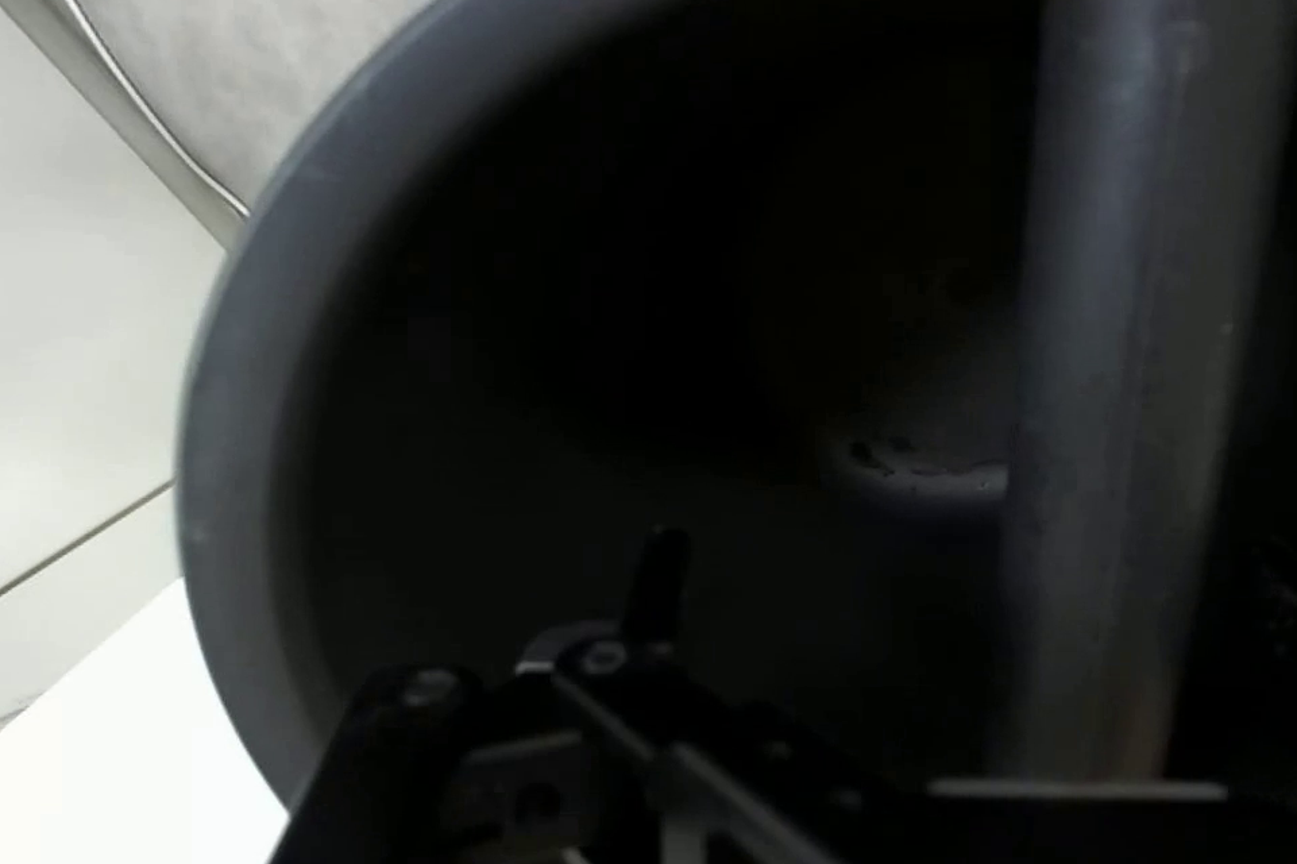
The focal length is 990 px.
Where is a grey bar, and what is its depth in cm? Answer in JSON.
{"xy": [1133, 378], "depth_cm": 11.3}
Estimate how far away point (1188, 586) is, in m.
0.127
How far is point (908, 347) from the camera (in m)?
0.257
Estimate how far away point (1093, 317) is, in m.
0.112
